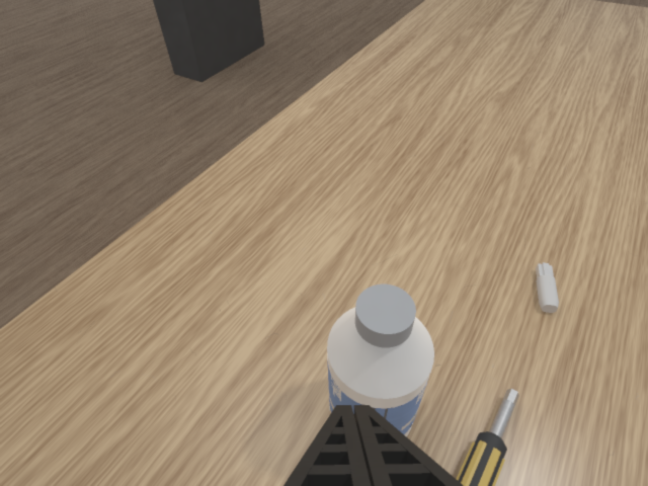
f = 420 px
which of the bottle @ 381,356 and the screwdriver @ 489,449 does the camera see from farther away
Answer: the screwdriver
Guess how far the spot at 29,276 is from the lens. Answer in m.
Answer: 1.361 metres
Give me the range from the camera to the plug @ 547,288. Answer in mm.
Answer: 354 millimetres
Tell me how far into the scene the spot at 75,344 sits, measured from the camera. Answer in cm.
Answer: 34.3 centimetres
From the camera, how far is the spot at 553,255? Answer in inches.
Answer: 15.6 inches
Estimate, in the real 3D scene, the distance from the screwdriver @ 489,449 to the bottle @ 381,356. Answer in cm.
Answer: 11.5 centimetres
